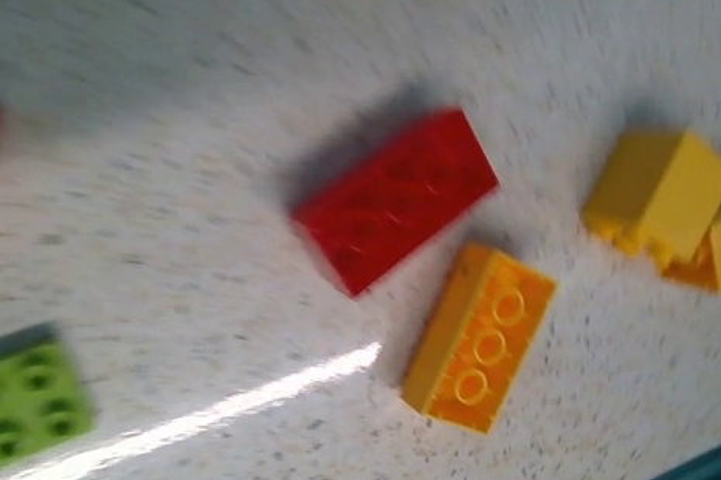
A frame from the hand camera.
Q: Reading the picture as a north-up map, is the orange-yellow lego at (487,315) further south than the red lego at (416,186)?
A: yes
Q: Suppose a half-photo thumbnail must exclude the orange-yellow lego at (487,315). Which half, right or left, should it show?
A: left
